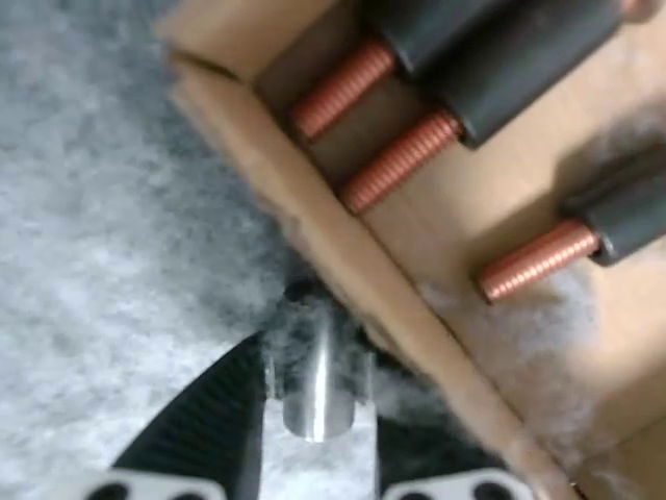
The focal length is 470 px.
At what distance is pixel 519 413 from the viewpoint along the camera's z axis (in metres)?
0.118

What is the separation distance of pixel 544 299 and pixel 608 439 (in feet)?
0.159

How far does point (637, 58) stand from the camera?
0.306 feet

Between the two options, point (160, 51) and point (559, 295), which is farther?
point (559, 295)

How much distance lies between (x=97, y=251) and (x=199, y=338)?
0.027 metres

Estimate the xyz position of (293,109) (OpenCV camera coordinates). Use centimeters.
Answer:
(-1.0, -2.6, 8.6)

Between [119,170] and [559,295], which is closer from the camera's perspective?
[119,170]

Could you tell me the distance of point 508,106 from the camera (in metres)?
0.081

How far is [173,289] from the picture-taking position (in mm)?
98

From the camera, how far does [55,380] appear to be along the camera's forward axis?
102mm

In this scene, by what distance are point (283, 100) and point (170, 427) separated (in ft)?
0.205

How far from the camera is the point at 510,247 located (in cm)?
10.4

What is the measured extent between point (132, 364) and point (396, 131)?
75 millimetres

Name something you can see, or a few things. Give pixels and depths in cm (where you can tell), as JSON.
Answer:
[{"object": "brown cardboard box", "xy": [344, 260]}, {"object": "shiny metal tube", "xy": [312, 395], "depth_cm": 9.8}]

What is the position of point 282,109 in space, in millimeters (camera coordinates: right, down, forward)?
(-12, -26, 89)

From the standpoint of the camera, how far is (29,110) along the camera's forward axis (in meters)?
0.084

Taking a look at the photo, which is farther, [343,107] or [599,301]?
[599,301]

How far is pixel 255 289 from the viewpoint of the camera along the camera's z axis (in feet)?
0.328
